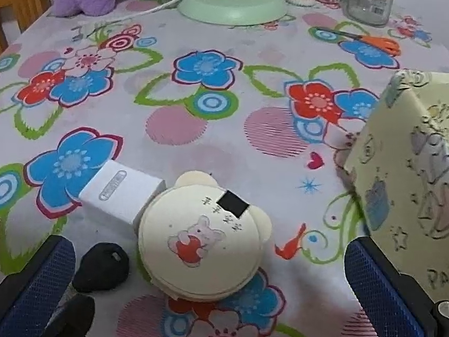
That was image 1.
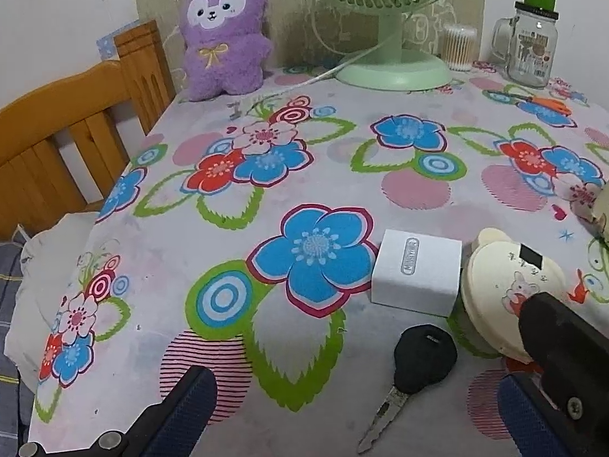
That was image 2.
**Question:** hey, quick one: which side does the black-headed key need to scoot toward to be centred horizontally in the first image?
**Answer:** Right

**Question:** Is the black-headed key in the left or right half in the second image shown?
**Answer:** Right

